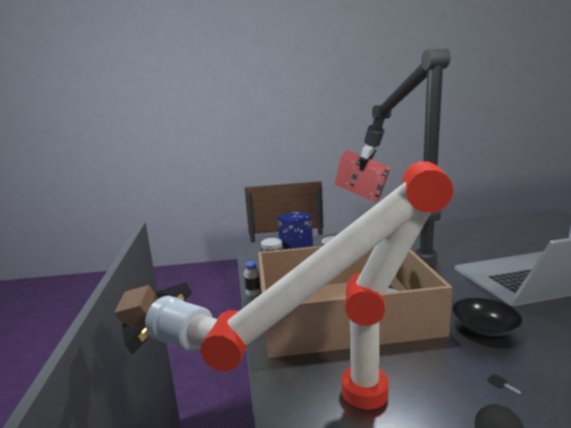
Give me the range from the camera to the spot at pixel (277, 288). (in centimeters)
58.3 cm.

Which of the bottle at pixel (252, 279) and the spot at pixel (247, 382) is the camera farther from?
The spot at pixel (247, 382).

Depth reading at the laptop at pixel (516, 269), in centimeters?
111.7 cm.

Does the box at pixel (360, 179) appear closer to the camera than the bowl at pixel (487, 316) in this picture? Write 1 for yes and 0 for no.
0

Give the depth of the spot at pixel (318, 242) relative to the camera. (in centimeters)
144.4 cm.

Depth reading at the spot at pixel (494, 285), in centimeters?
103.6 cm.

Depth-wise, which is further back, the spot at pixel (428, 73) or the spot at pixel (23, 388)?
The spot at pixel (23, 388).

